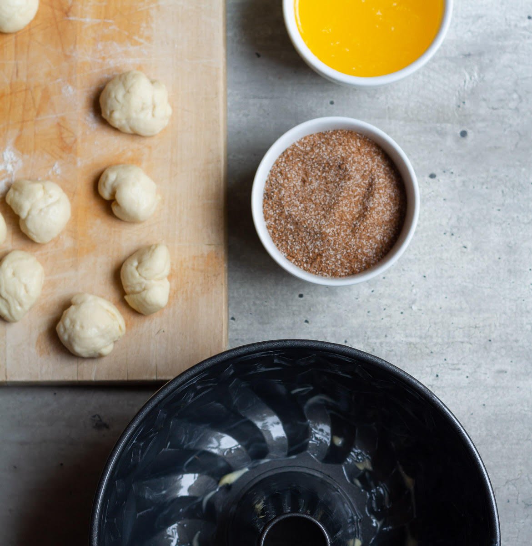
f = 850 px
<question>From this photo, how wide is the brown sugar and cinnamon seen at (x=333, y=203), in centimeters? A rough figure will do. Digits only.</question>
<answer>8</answer>
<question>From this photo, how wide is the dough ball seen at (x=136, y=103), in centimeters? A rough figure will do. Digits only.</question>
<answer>4</answer>
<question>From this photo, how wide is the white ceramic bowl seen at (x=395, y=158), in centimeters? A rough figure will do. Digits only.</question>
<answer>10</answer>
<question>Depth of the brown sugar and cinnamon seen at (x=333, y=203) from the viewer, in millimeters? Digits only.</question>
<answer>501</answer>
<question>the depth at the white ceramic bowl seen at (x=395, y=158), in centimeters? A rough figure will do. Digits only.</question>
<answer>50</answer>
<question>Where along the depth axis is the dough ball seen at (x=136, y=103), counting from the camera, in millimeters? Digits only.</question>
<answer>494</answer>
